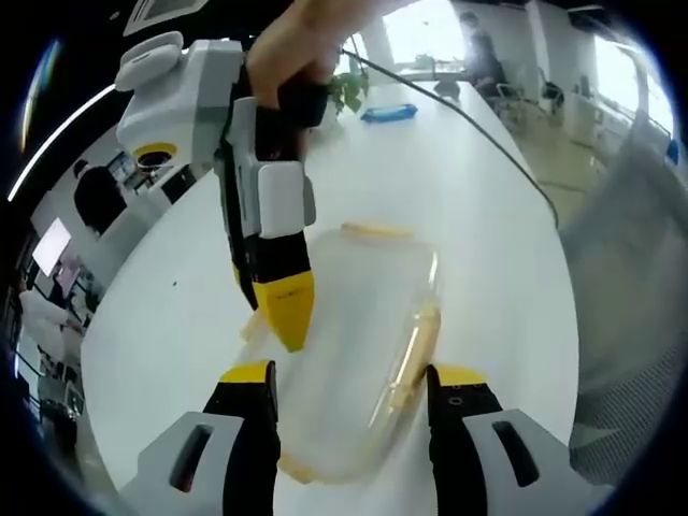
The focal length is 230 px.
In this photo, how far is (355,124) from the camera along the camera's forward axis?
0.66 meters

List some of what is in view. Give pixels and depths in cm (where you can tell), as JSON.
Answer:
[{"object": "yellow latch", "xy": [414, 344]}, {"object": "clear plastic food container", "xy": [355, 355]}, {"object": "white table", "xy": [484, 215], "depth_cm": 25.6}]

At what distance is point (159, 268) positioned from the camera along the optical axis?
16.72 inches

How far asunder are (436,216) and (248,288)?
0.24 metres

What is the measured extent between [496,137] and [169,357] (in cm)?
77.0

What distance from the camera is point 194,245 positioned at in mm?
424

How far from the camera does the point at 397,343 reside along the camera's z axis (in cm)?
18.9

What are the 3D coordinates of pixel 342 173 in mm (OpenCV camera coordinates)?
(-16, -167, 425)

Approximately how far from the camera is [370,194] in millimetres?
350

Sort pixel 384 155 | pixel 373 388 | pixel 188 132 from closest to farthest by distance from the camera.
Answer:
1. pixel 188 132
2. pixel 373 388
3. pixel 384 155

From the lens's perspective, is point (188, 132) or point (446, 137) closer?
point (188, 132)

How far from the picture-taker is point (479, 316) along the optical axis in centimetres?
17.9

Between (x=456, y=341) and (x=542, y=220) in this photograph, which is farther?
(x=542, y=220)

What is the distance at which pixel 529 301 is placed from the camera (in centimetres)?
16.9

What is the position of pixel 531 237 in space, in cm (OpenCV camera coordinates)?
(21.9, -2.7, 21.2)

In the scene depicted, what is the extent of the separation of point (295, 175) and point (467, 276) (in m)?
0.19

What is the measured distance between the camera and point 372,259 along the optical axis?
0.26m

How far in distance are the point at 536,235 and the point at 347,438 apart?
0.969ft
